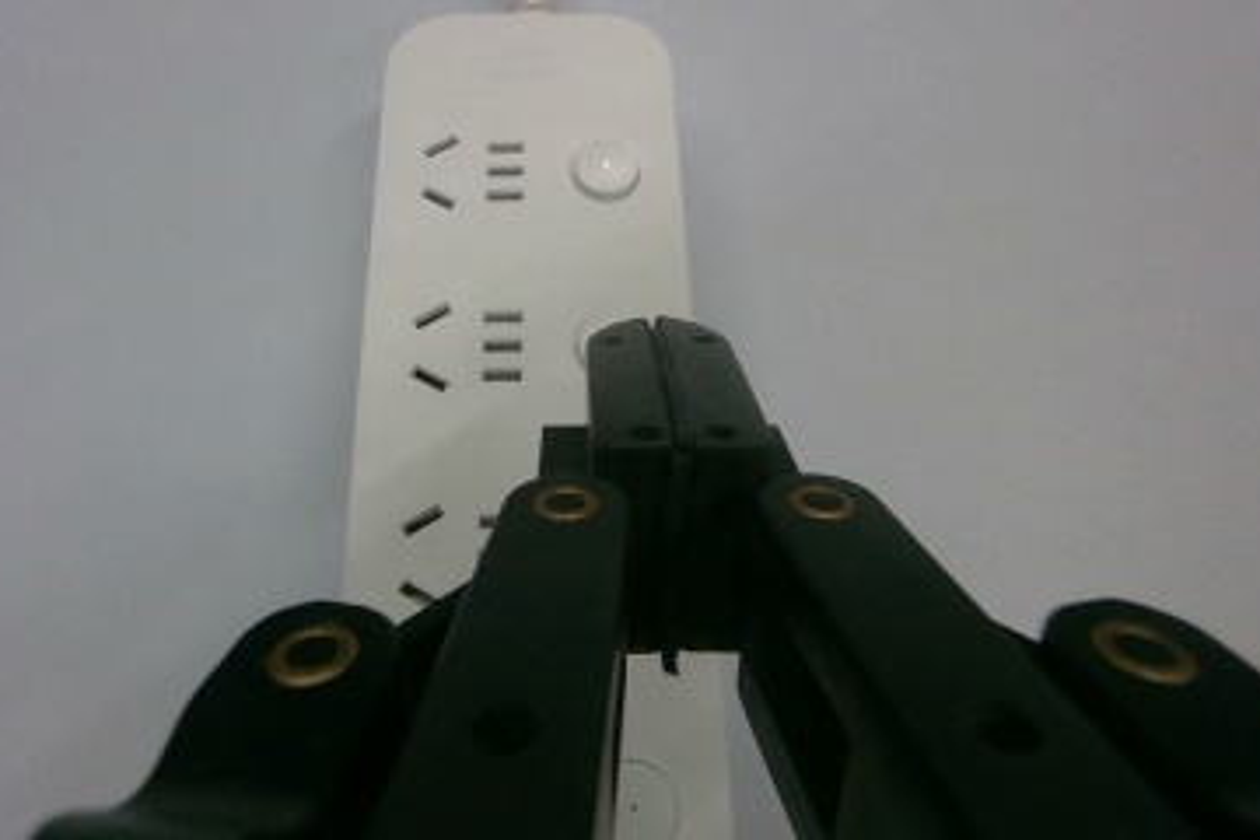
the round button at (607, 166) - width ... 14 mm.
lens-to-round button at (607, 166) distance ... 170 mm.
